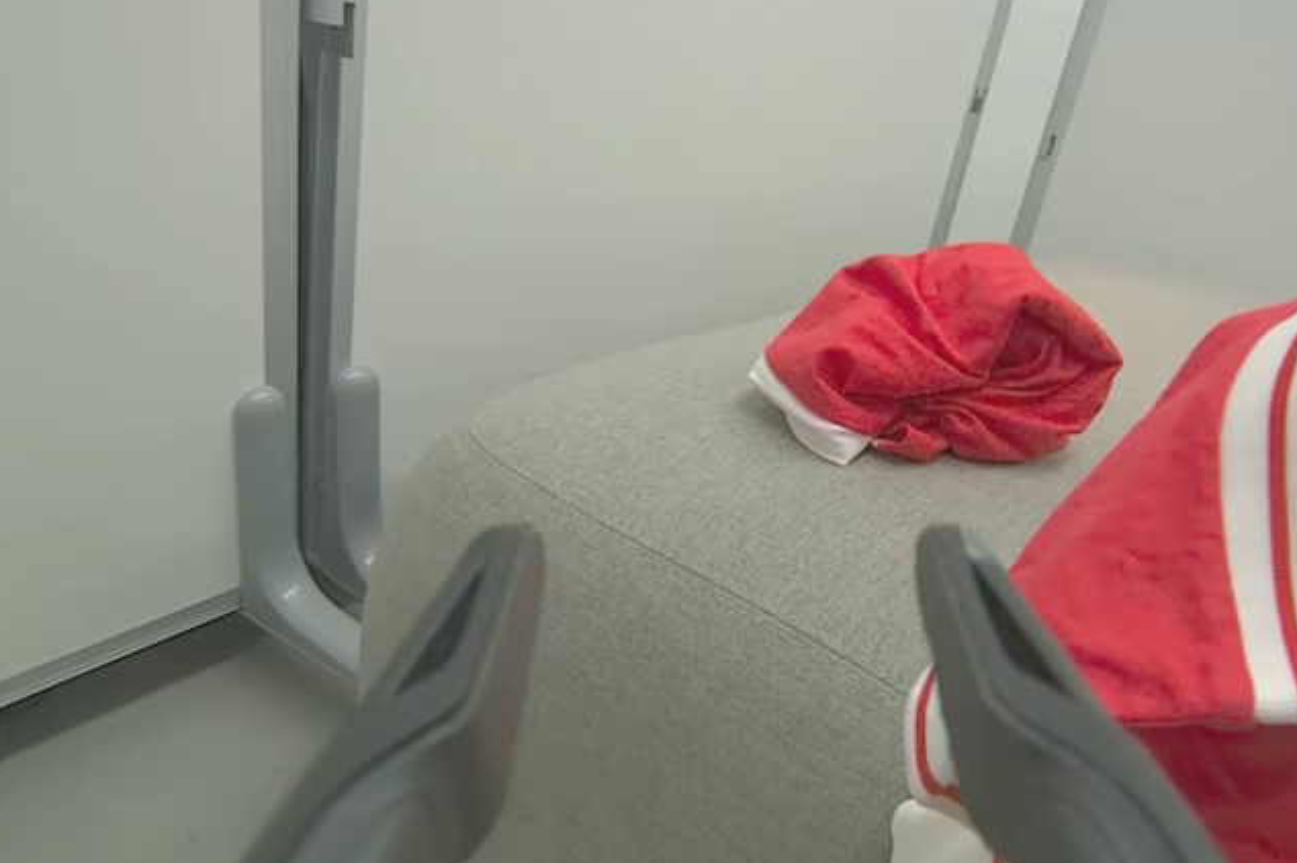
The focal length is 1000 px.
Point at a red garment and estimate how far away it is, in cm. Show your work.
Location: (940, 354)
Edges: (852, 266), (1040, 454)
Size in pixels = sqrt((1040 - 852)^2 + (454 - 266)^2) = 266 px
Real size: about 13.3 cm
Depth = focal length * real size / size in pixels = 1000 * 13.3 / 266 = 50.0 cm
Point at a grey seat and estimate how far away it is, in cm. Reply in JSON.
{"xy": [731, 655], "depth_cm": 40.1}
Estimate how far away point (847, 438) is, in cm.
47.3
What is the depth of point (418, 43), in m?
0.690
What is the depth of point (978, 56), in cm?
139.1
